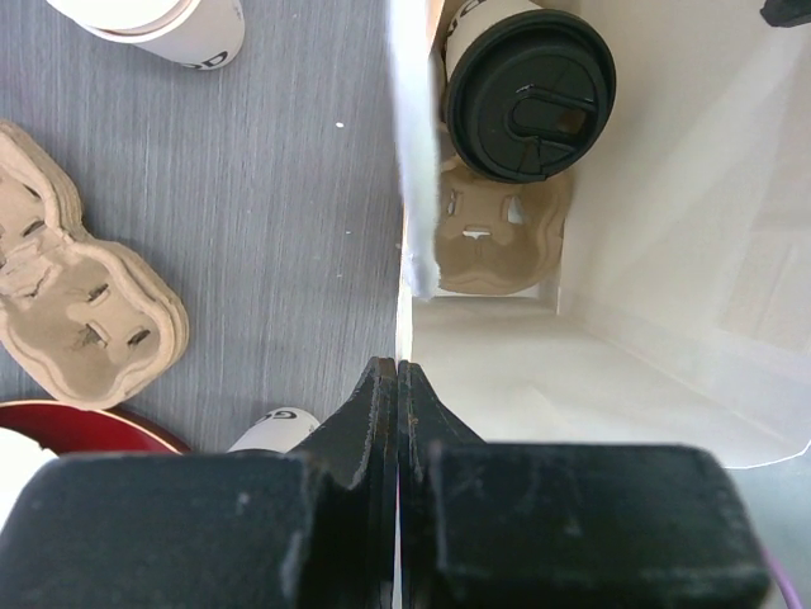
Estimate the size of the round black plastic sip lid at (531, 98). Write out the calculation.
True size ≈ 8.0 cm
Endpoints: (475, 41), (585, 152)
Size in the image = √((585 - 475)² + (152 - 41)²) = 156 px
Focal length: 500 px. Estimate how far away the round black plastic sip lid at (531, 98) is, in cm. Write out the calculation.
Depth = focal length · true size / size in the image = 500 · 8.0 / 156 = 25.6 cm
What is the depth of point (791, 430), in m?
0.186
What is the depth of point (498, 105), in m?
0.249
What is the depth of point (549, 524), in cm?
3.1
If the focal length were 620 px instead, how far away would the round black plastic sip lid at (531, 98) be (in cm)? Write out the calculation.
Depth = focal length · true size / size in the image = 620 · 8.0 / 156 = 31.8 cm
